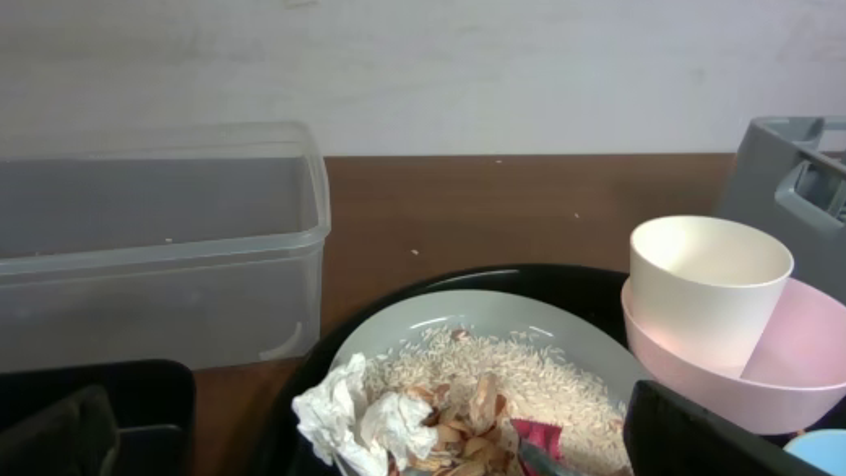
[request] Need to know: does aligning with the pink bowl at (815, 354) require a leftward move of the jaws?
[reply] no
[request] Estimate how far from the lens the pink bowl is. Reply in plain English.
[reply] The pink bowl appears at a camera distance of 29.0 cm.
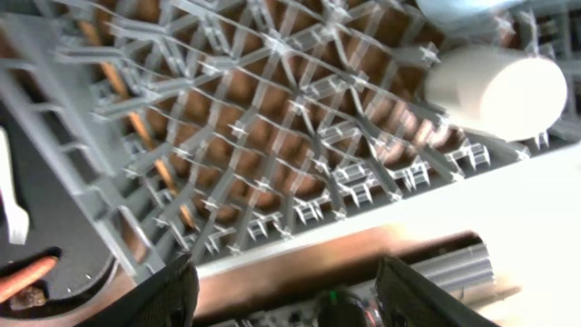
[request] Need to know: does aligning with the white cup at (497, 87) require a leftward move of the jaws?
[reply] no
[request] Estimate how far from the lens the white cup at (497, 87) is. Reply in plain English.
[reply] The white cup at (497, 87) appears at a camera distance of 20.4 cm.
